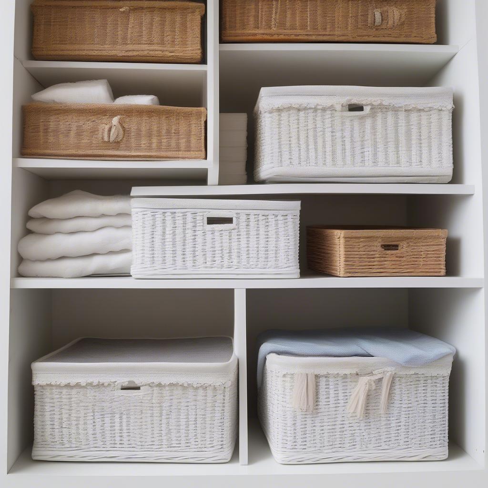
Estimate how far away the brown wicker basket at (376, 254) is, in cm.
120.6
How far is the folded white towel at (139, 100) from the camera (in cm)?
121.0
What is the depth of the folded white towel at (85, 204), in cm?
124.8
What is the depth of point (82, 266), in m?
1.223
